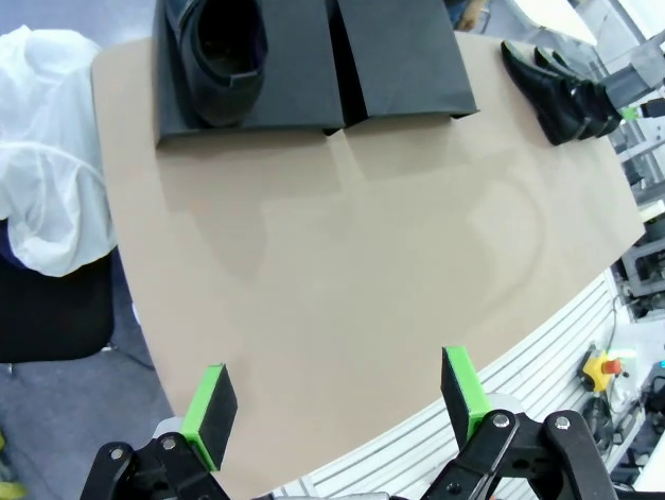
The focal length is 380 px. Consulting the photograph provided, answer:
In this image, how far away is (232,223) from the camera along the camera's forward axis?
0.431 m

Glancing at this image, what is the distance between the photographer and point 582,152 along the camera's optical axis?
78.6cm

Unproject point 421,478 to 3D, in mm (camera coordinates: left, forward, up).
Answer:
(-156, 577, -395)

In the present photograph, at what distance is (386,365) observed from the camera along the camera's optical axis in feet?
1.499

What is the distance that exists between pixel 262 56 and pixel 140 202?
210mm

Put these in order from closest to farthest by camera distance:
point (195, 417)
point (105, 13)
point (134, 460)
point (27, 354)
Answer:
point (134, 460) < point (195, 417) < point (27, 354) < point (105, 13)

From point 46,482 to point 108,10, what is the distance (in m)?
1.894

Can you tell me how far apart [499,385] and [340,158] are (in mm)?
532

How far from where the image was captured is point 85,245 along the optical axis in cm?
71.1

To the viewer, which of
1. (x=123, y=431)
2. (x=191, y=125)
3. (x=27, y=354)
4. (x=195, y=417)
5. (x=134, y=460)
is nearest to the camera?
(x=134, y=460)

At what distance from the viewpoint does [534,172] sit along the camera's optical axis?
670 millimetres

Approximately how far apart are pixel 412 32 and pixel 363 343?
446 millimetres

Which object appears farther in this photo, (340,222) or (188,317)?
(340,222)

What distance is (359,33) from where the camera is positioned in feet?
1.516

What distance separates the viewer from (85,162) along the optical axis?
629 mm

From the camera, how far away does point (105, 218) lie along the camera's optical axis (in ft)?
2.344

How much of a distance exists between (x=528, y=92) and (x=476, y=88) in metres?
0.159

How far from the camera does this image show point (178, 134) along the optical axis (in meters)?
0.376

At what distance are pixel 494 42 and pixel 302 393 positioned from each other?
0.836 metres

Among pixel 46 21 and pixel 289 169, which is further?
pixel 46 21

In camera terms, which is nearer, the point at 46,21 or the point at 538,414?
the point at 538,414

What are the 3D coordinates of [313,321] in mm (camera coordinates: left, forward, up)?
(22, 437, -82)

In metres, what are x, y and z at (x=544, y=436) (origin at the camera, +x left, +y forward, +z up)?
(-0.063, 0.093, -0.055)
